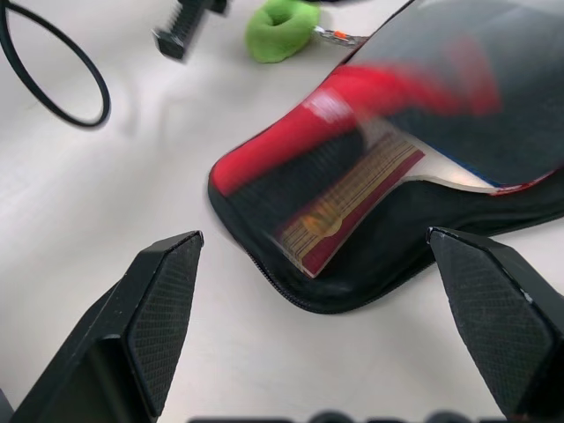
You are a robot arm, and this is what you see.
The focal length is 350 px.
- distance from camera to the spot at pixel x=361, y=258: 181 mm.
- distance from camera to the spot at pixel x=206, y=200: 237 mm.
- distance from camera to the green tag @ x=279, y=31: 285 mm.
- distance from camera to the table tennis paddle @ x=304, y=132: 216 mm.
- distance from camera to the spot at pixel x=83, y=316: 63 mm.
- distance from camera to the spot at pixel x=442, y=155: 196 mm.
